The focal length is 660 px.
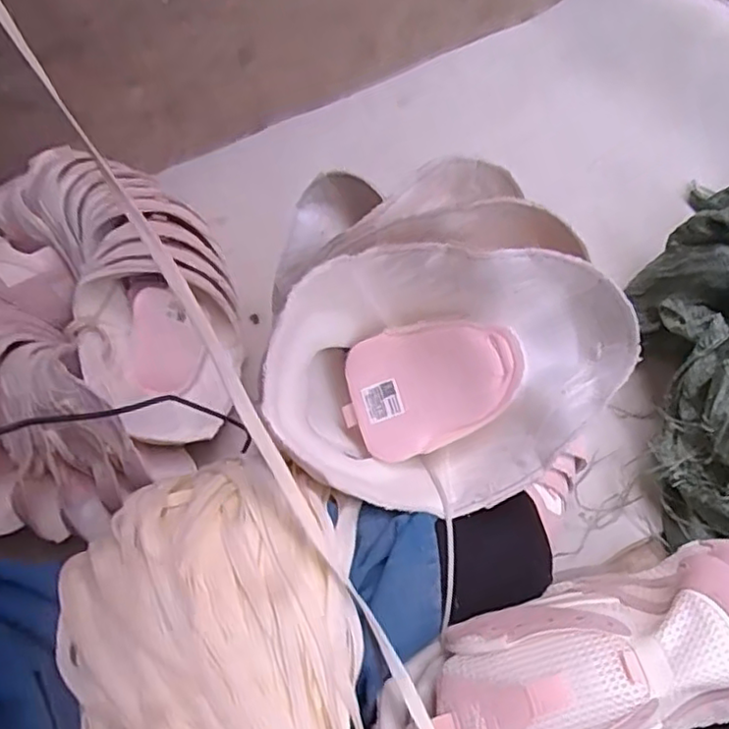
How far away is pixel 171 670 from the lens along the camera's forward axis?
0.33 metres

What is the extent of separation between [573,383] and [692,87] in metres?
0.71

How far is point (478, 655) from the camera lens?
34.9 centimetres

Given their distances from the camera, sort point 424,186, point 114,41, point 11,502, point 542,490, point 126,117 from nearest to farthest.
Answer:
point 424,186 < point 542,490 < point 11,502 < point 126,117 < point 114,41

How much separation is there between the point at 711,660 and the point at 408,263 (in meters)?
0.28

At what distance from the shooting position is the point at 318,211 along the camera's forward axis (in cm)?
56.7

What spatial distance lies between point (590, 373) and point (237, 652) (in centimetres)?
24.4

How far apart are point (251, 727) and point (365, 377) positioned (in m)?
0.22

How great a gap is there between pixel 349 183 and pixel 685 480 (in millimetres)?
430

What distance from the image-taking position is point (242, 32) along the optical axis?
1.14 m

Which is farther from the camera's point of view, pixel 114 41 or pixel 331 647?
pixel 114 41

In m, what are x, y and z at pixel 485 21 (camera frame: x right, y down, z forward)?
(0.213, -0.560, 1.114)

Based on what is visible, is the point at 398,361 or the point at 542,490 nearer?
the point at 398,361

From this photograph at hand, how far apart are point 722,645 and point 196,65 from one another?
114.4 centimetres

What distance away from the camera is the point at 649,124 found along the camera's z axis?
2.930 feet

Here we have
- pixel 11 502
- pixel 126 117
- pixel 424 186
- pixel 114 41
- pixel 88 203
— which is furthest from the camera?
pixel 114 41

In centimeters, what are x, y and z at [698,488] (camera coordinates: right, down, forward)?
(33.7, 12.5, 60.6)

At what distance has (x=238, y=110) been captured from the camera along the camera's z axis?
1.12 m

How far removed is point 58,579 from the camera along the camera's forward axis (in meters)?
0.39

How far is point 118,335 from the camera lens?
0.79 metres

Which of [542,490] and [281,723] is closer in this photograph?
[281,723]

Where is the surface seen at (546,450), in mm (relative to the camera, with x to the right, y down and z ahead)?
(109, 51, 370)

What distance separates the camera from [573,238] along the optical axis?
35.4 cm
